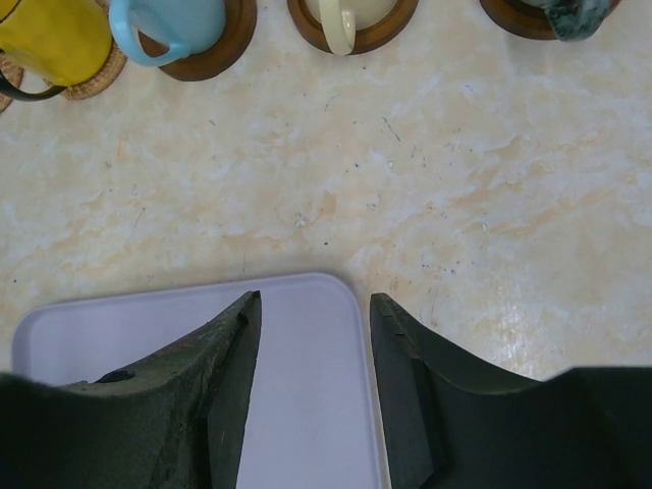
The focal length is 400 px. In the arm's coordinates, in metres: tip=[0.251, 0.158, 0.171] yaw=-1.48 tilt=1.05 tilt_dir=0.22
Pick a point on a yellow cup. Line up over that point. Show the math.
Yellow cup: pixel (57, 38)
Going straight down, the gripper lands at: (364, 308)
Error right in the picture: about -0.231 m
Error up in the picture: about 0.207 m
Picture right, in the arm's axes = (cos(yaw), sin(yaw)) = (cos(-1.48), sin(-1.48)) = (0.091, -0.996)
Picture up, in the arm's axes = (-sin(yaw), cos(yaw)) = (0.996, 0.091)
Move = error right * picture right + error up * picture up = -0.231 * (0.091, -0.996) + 0.207 * (0.996, 0.091) = (0.185, 0.249) m
Target = tip + move = (0.251, 0.158) + (0.185, 0.249) = (0.436, 0.407) m
Distance to move = sqrt(0.185^2 + 0.249^2) = 0.310 m
Lined up before moving (within 0.02 m)? 0.310 >= 0.02, so no
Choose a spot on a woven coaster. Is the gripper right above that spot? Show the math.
Woven coaster: pixel (105, 76)
Going straight down, the gripper lands at: (364, 308)
Error right in the picture: about -0.233 m
Error up in the picture: about 0.207 m
Picture right, in the arm's axes = (cos(yaw), sin(yaw)) = (cos(-1.48), sin(-1.48)) = (0.091, -0.996)
Picture up, in the arm's axes = (-sin(yaw), cos(yaw)) = (0.996, 0.091)
Move = error right * picture right + error up * picture up = -0.233 * (0.091, -0.996) + 0.207 * (0.996, 0.091) = (0.185, 0.251) m
Target = tip + move = (0.251, 0.158) + (0.185, 0.251) = (0.436, 0.409) m
Distance to move = sqrt(0.185^2 + 0.251^2) = 0.312 m
Lined up (within 0.02 m)? 0.312 >= 0.02, so no
